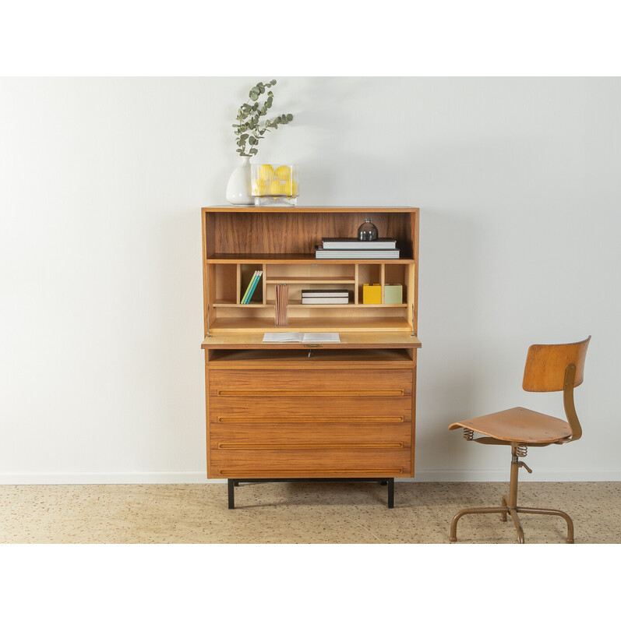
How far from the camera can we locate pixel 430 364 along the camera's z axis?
4183 mm

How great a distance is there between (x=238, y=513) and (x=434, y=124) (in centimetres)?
249

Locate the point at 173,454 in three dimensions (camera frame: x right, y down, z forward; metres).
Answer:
(-0.85, 0.90, 4.24)

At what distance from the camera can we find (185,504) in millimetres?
3917

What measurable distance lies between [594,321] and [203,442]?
251 cm

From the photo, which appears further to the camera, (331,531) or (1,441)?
(1,441)

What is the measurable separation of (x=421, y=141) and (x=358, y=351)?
1288 millimetres

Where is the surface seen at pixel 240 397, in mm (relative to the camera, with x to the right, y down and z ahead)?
(-380, 473, 3702)

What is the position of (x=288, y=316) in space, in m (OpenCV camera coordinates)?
(-0.13, 0.04, 4.14)

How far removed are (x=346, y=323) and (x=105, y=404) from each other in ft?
5.13

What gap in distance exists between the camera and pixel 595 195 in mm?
4045

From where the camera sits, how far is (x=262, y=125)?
13.0 feet

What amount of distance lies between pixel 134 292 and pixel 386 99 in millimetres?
1876

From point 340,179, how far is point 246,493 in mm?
1938

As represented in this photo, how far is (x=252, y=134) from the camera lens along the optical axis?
3.94 metres

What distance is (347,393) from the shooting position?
3.71 meters

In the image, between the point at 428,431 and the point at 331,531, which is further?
the point at 428,431

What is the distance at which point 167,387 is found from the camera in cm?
419

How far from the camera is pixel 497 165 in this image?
4014mm

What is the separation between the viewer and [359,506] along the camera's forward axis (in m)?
3.87
